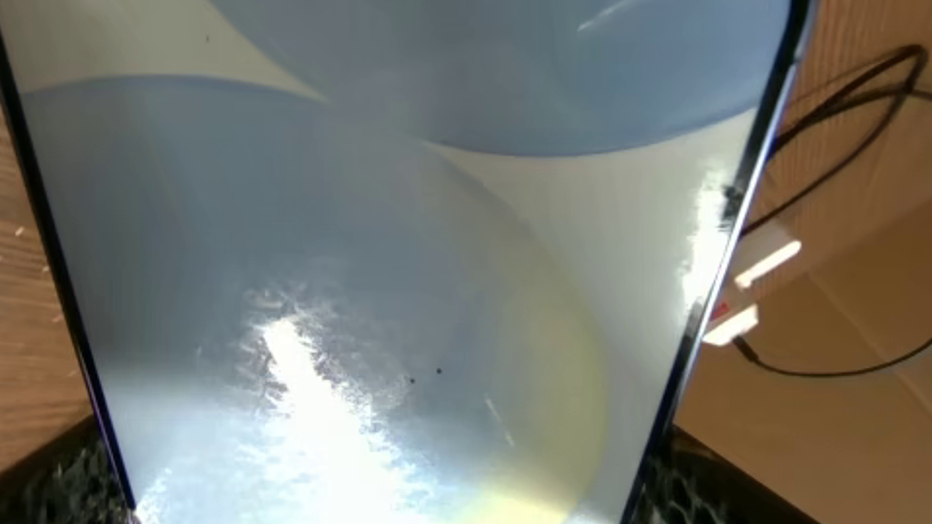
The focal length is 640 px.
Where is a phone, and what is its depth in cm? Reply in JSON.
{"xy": [392, 115], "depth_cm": 6.3}
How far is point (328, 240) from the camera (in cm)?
7.0
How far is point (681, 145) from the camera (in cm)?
6.3
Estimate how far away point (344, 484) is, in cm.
8.9
